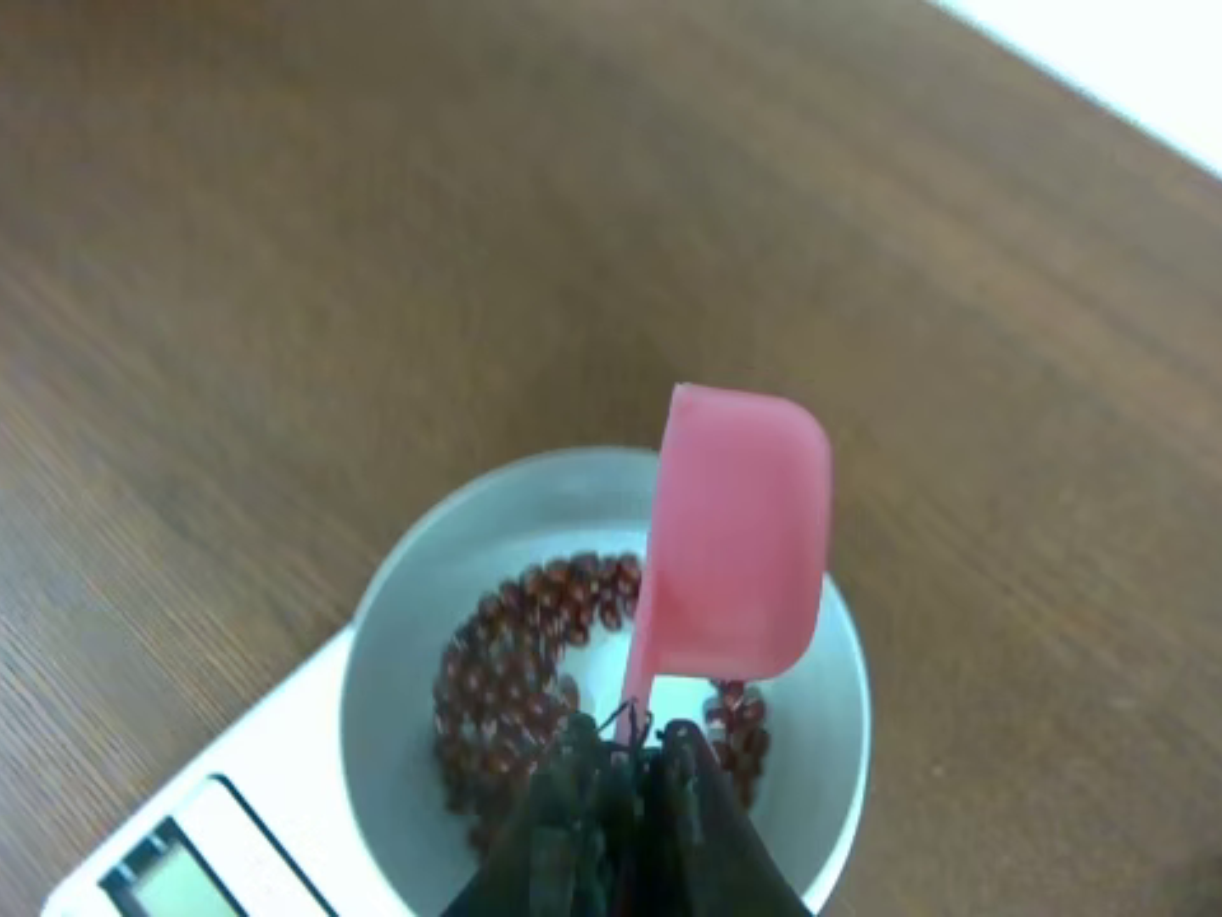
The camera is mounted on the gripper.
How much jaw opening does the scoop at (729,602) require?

0.9 in

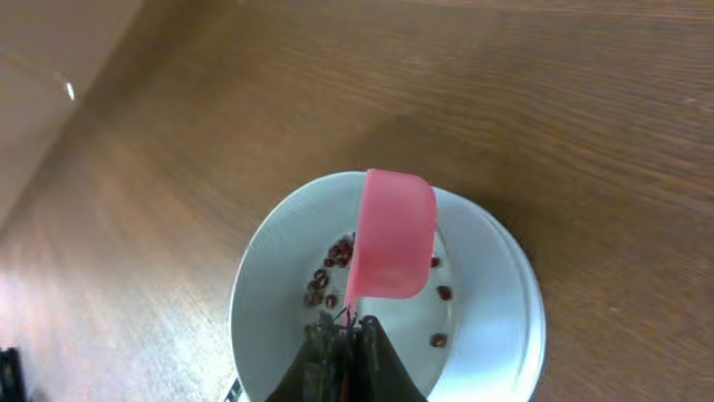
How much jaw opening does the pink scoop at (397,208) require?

0.9 in

